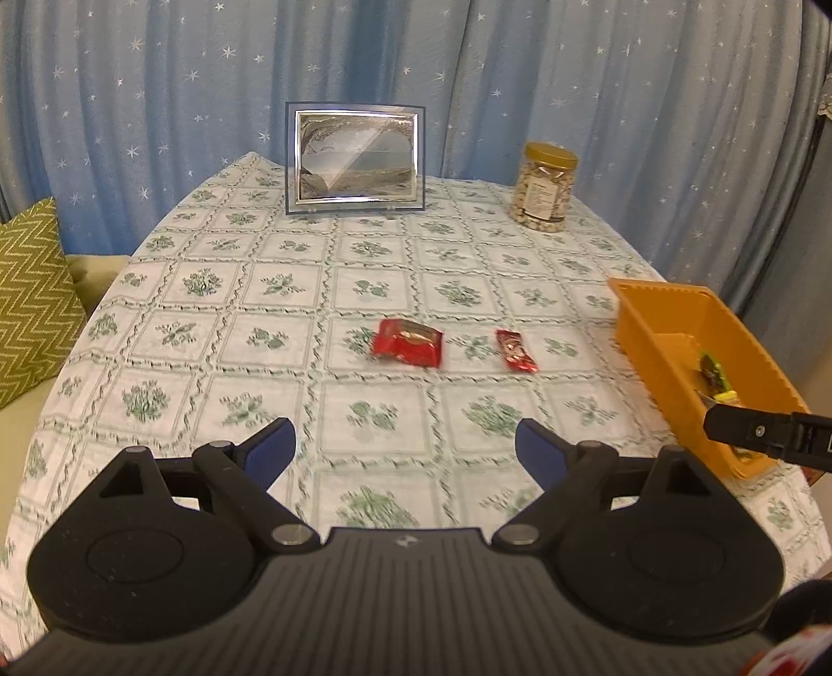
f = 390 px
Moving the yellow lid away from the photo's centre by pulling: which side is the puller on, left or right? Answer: right
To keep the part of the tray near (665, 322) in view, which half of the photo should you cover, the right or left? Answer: left
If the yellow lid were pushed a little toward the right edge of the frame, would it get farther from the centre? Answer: yes
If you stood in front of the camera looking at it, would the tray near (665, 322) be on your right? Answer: no
